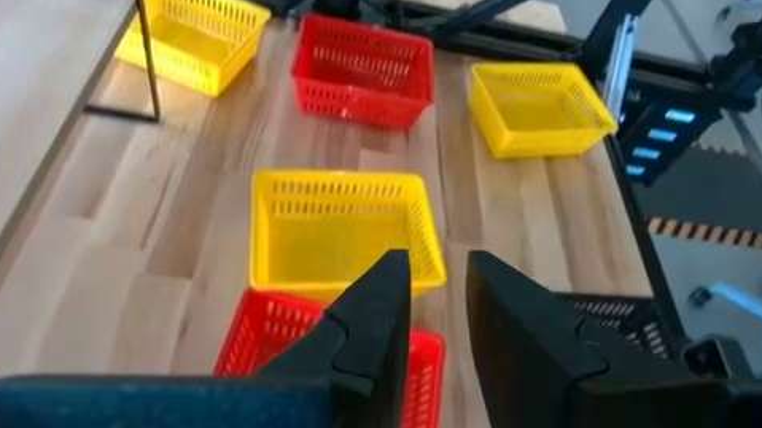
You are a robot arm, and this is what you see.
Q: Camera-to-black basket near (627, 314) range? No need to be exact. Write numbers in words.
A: forty-seven centimetres
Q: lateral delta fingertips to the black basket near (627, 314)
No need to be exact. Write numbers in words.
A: twenty centimetres right
